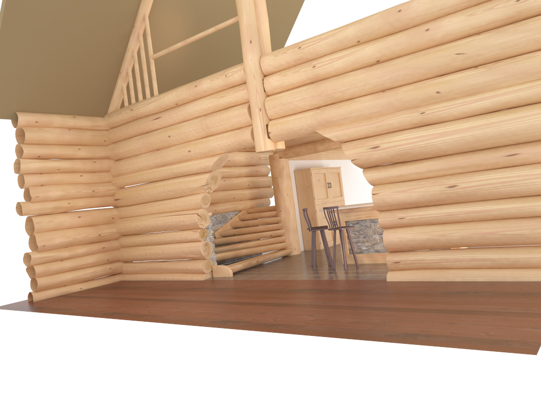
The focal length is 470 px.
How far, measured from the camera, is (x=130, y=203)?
12308mm

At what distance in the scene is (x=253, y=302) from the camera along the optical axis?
7522 millimetres

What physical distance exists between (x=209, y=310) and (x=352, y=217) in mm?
4141

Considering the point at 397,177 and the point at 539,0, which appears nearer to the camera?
the point at 539,0

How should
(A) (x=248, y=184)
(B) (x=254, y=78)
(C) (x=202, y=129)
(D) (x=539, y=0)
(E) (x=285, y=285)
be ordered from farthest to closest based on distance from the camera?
(A) (x=248, y=184), (C) (x=202, y=129), (B) (x=254, y=78), (E) (x=285, y=285), (D) (x=539, y=0)

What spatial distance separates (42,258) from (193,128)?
15.2 feet

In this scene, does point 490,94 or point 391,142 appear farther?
point 391,142

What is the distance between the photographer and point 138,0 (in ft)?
37.1

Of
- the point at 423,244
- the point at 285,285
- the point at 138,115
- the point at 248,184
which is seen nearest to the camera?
the point at 423,244

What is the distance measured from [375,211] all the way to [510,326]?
16.9 feet

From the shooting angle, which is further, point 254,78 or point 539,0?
point 254,78

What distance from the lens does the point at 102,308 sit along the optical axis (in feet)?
28.8

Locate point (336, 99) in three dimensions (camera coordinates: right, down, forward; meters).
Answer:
(1.19, -1.84, 8.39)

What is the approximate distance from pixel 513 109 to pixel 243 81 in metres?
5.17

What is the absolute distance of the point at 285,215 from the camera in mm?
13269

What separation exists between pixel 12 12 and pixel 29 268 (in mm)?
5616

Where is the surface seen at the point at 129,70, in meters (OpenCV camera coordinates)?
(-3.62, -3.39, 12.01)

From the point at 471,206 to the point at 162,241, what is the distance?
23.6 feet

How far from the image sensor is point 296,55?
878cm

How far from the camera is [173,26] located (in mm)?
12458

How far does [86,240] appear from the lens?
463 inches

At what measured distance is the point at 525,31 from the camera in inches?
254

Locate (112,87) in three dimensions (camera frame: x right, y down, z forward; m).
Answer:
(-4.11, -3.01, 12.22)
